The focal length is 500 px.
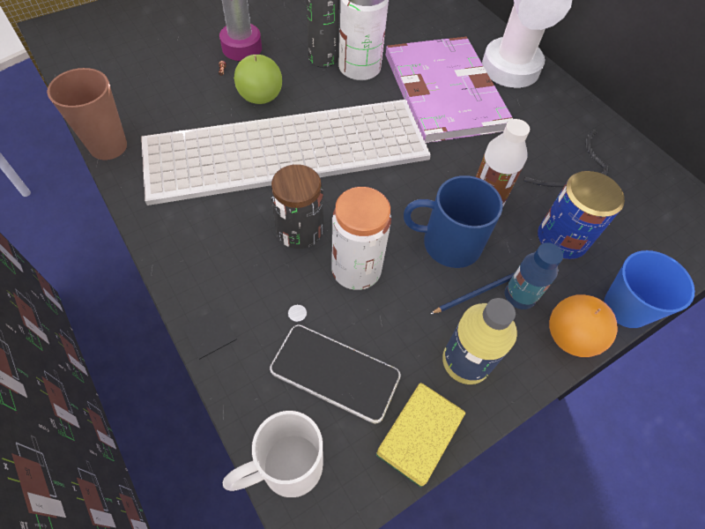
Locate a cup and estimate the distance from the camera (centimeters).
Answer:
(651,286), 67.2 centimeters

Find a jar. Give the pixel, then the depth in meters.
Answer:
(298, 205), 0.622 meters

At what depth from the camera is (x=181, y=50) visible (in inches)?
36.00

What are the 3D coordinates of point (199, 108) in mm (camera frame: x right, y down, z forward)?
(-255, -261, 841)

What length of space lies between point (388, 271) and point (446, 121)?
0.967 ft

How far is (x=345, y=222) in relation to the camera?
0.562 m

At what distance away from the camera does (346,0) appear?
784 millimetres

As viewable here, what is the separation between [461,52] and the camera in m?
0.920

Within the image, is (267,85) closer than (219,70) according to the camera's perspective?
Yes

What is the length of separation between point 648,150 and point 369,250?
0.562 meters

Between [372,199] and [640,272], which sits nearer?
[372,199]

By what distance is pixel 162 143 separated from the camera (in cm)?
77.5

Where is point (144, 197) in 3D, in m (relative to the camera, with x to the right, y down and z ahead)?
(-0.306, -0.099, 0.741)

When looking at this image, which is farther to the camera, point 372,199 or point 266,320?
point 266,320

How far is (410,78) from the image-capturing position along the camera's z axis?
0.876 meters

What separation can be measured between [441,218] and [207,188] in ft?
1.128

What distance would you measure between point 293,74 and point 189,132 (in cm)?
22.7

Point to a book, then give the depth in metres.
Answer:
[448,89], 0.866 metres

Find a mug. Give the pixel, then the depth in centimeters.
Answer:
(283, 456), 56.1 centimeters

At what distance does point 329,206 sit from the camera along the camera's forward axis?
0.748 metres

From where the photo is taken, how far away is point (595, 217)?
2.071 ft
